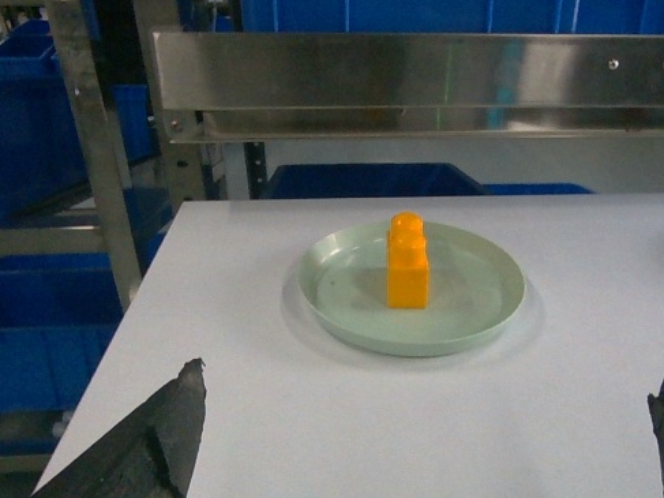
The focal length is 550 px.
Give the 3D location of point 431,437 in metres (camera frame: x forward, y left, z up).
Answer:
(0.320, -0.059, -0.113)

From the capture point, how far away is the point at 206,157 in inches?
25.84

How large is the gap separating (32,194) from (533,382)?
722mm

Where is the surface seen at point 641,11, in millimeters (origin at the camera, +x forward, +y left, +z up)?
(917, -527, 406)

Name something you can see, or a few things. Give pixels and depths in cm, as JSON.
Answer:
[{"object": "metal rack post", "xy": [85, 127], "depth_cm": 66.7}, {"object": "yellow block", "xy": [405, 262], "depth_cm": 39.1}]

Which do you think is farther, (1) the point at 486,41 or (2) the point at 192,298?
(1) the point at 486,41

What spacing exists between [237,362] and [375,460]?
0.409 ft

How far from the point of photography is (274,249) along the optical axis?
1.696ft

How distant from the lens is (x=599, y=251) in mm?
506

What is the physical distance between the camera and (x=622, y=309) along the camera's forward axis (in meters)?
0.425

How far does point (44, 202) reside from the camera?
0.815m

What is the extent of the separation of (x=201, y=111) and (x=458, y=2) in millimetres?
269

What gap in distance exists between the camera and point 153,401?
0.285ft

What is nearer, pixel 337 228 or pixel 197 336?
pixel 197 336

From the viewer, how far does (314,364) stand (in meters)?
0.378

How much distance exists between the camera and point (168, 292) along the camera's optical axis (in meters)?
0.460

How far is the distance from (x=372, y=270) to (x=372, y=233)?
0.054 meters
